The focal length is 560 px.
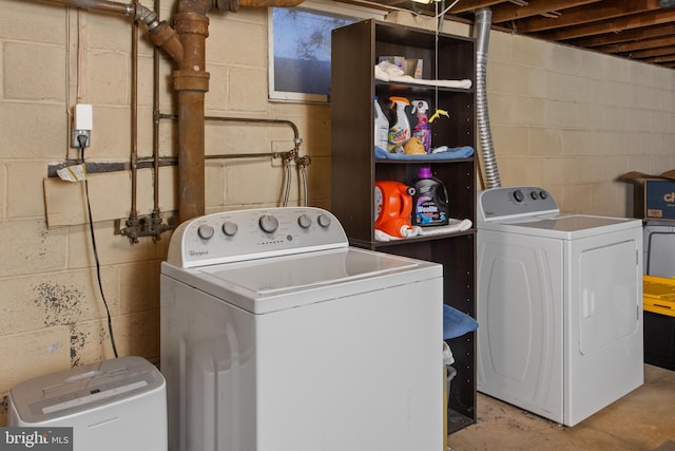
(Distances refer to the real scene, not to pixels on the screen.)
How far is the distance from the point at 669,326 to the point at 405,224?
77.3 inches

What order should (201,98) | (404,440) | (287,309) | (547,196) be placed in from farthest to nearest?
(547,196), (201,98), (404,440), (287,309)

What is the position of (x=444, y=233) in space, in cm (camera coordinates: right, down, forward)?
(47, 4, 246)

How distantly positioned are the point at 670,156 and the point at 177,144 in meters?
4.83

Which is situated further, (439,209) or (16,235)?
(439,209)

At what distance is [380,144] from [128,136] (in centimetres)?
102

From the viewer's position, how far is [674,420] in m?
2.66

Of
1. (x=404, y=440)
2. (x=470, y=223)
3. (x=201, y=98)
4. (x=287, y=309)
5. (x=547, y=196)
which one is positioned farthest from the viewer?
(x=547, y=196)

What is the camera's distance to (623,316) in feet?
9.37

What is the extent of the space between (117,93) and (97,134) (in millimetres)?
177

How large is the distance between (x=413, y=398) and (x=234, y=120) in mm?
1340

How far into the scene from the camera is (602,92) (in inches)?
173

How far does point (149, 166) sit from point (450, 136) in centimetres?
139

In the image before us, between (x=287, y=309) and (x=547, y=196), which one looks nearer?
(x=287, y=309)

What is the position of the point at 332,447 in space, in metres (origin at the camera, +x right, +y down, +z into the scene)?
(-0.01, 0.65, 1.66)

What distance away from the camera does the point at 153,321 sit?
2.25 meters

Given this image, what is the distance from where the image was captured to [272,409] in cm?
153

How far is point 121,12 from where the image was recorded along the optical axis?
6.63 feet

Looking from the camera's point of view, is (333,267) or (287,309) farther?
(333,267)

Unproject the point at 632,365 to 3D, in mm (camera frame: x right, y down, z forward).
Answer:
(1546, 736, 2961)

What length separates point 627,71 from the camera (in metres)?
4.62

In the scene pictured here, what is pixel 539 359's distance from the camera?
2688mm

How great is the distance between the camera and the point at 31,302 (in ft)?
6.48
